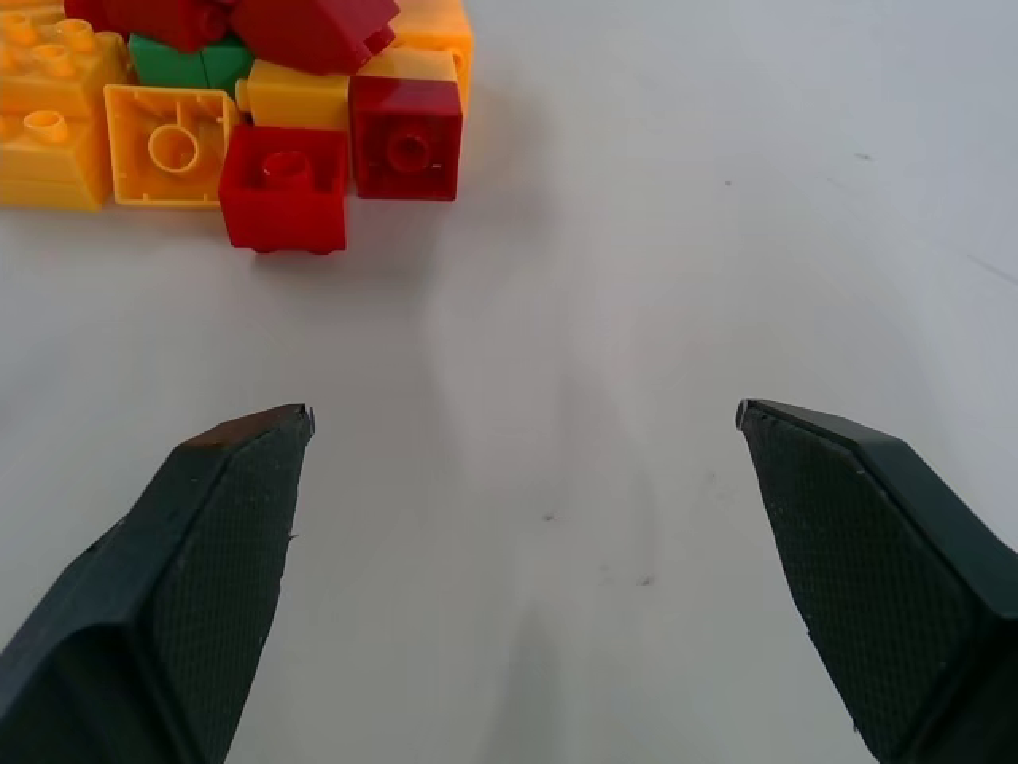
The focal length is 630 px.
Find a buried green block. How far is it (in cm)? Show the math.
Position in the image: (188, 62)
Edges: (134, 65), (250, 65)
Size in pixels = 250 - 134 = 116 px
Real size ≈ 3.0 cm
Distance = focal length × real size / size in pixels = 630 × 3.0 / 116 = 16.3 cm
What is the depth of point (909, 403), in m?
0.172
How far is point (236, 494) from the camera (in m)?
0.073
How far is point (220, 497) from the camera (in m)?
0.069
